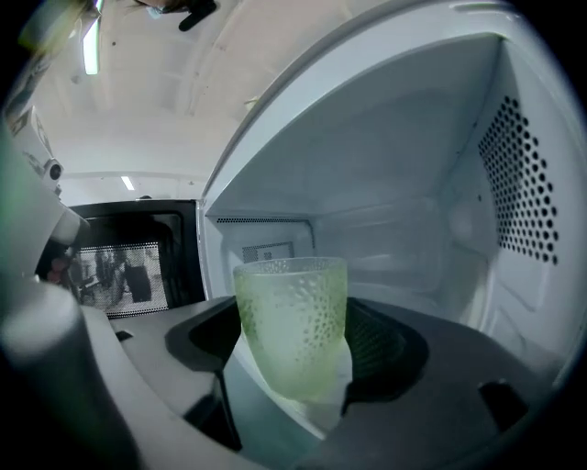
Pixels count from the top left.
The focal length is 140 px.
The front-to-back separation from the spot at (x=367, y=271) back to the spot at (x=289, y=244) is 2.4 in.
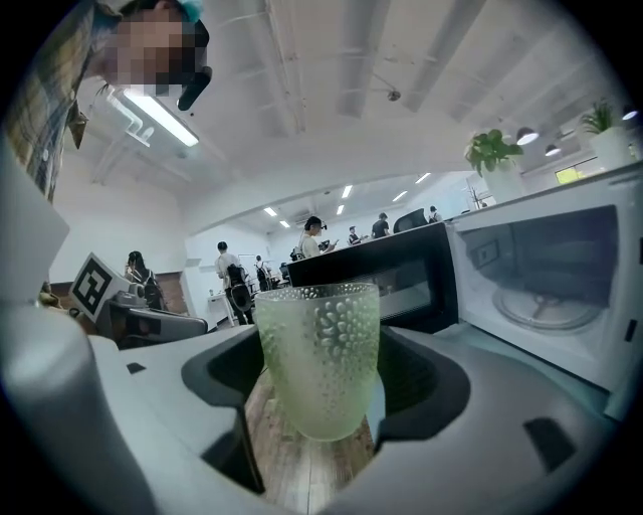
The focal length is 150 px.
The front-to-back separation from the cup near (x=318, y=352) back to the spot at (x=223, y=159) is 87.6 in.
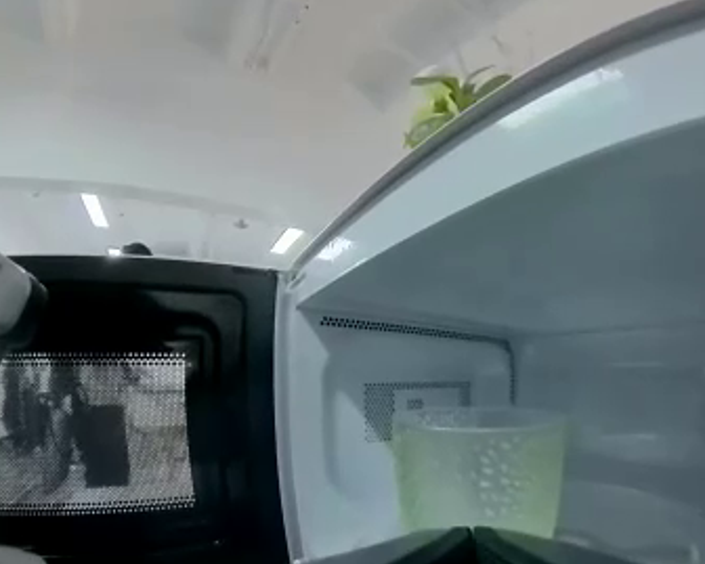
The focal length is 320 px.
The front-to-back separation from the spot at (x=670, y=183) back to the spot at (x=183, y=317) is 7.1 in.
